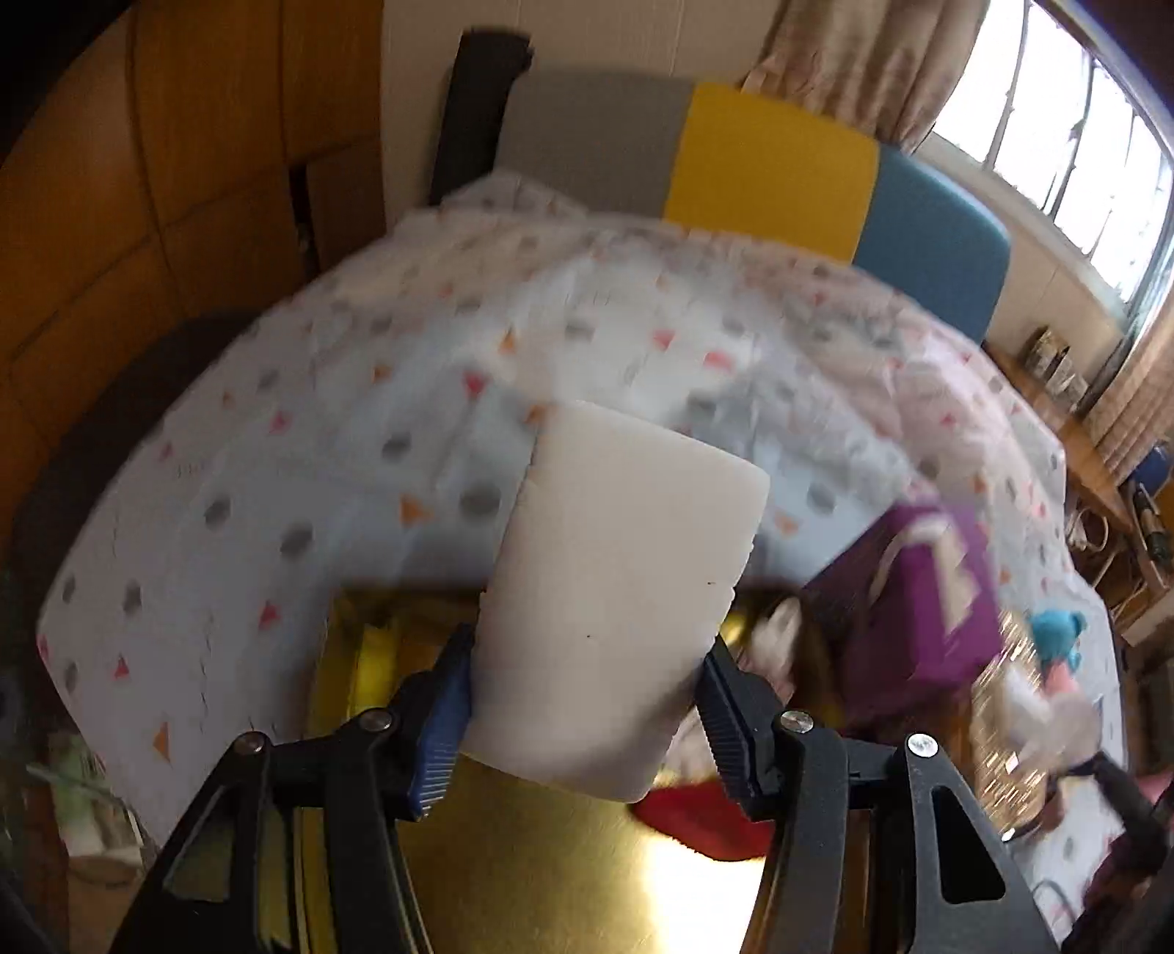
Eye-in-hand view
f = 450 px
> open gripper how much for the white foam block? Answer in cm. Just the number.
5.7
> Depth check: which is nearer the camera, the white foam block or the gold box?
white foam block
> Determine the distance from the white foam block @ (x=624, y=587) to the gold box @ (x=513, y=865). Answer in cm. Just the number.
20.0
